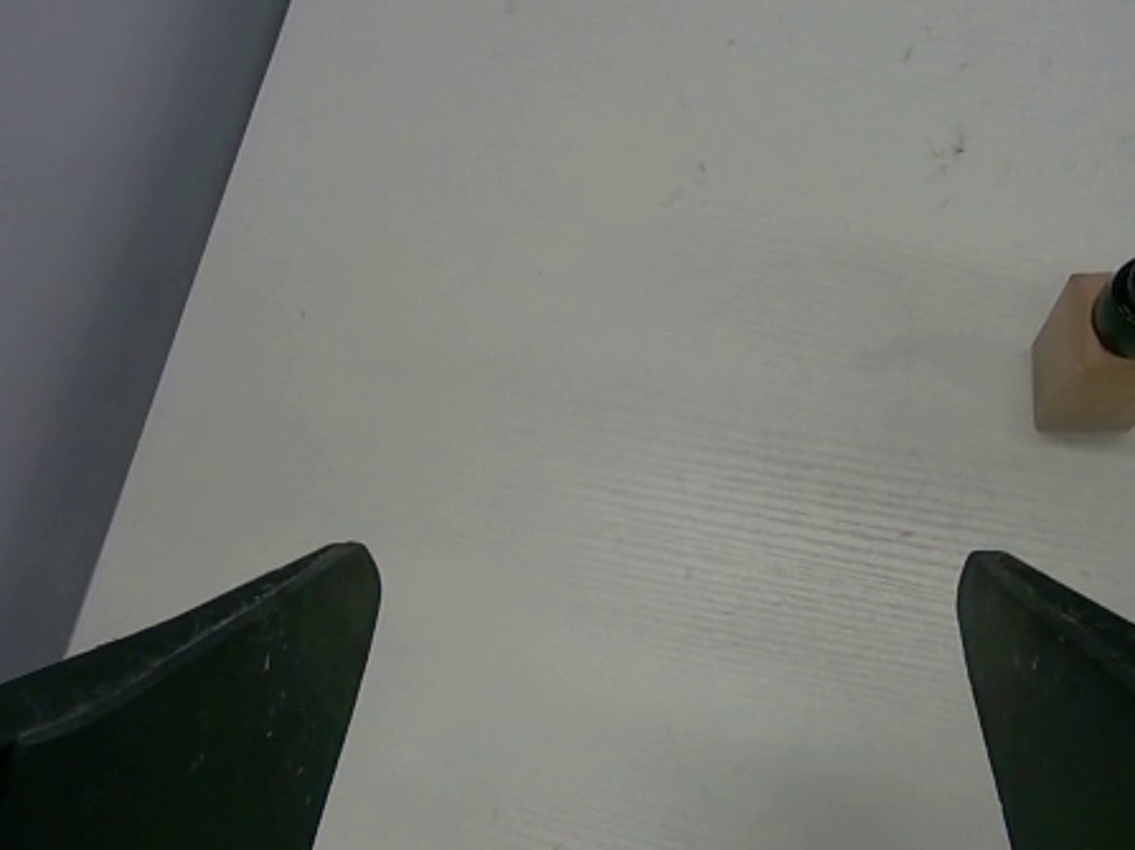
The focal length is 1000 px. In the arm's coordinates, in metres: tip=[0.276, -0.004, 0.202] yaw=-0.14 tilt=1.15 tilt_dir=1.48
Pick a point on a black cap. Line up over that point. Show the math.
Black cap: pixel (1123, 343)
Where the gripper would land: (752, 656)
Offset right in the picture ≈ 0.105 m
Offset up in the picture ≈ 0.075 m
Picture right, in the arm's axes = (cos(yaw), sin(yaw)) = (cos(-0.14), sin(-0.14)) = (0.990, -0.140)
Picture up, in the arm's axes = (-sin(yaw), cos(yaw)) = (0.140, 0.990)
Move = offset right · picture right + offset up · picture up = 0.105 · (0.990, -0.140) + 0.075 · (0.140, 0.990) = (0.114, 0.060) m
Target = tip + move = (0.276, -0.004) + (0.114, 0.060) = (0.390, 0.056) m
Length of the move = √(0.114² + 0.060²) = 0.129 m
Lined up before the move (within 0.02 m)? 0.129 ≥ 0.02, so no
